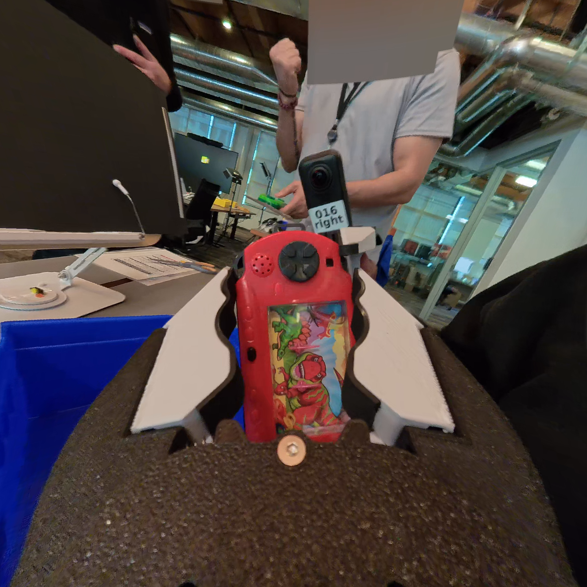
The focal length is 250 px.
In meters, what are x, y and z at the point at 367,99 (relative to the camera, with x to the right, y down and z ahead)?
(0.200, -0.526, 0.669)

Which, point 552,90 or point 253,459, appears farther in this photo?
point 552,90

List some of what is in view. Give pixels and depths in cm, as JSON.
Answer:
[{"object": "grey shirt", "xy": [381, 127], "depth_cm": 67.7}, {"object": "blue bin", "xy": [63, 365], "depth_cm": 23.9}, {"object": "black cross button", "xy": [298, 261], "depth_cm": 12.8}]

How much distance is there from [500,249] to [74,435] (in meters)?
3.51

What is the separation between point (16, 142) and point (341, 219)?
387 mm

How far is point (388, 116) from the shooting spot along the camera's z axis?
66.5 cm

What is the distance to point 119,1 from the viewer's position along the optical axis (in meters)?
0.64

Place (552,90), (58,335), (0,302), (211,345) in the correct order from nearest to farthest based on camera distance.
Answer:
(211,345)
(58,335)
(0,302)
(552,90)

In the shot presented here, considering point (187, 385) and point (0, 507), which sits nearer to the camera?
point (187, 385)

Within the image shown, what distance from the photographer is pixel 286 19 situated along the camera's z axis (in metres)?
3.16

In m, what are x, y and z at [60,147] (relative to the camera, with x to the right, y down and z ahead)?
(-0.310, -0.194, 0.327)

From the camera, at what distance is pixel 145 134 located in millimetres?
460

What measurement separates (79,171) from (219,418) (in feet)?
1.47

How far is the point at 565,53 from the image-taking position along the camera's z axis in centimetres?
169.6

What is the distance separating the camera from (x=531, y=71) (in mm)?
1831

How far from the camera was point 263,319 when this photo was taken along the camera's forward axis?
0.13m

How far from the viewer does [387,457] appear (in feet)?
0.17

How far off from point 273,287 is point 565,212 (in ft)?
11.29
